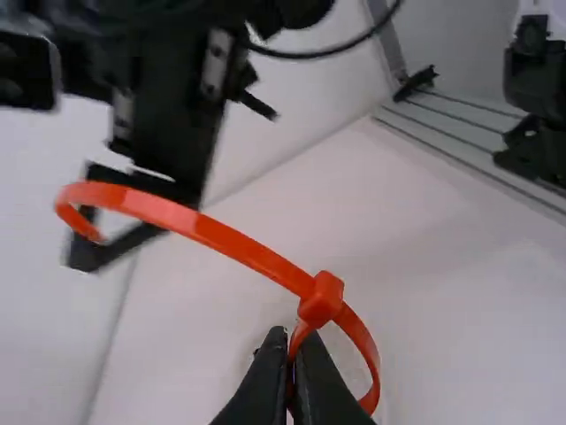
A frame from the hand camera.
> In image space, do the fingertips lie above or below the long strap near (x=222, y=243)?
In the image, the fingertips are below the long strap near (x=222, y=243).
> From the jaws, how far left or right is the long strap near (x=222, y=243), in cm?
My estimate is 1.4 cm left.
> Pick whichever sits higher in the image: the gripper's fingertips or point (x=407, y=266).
In the image, point (x=407, y=266) appears higher than the gripper's fingertips.
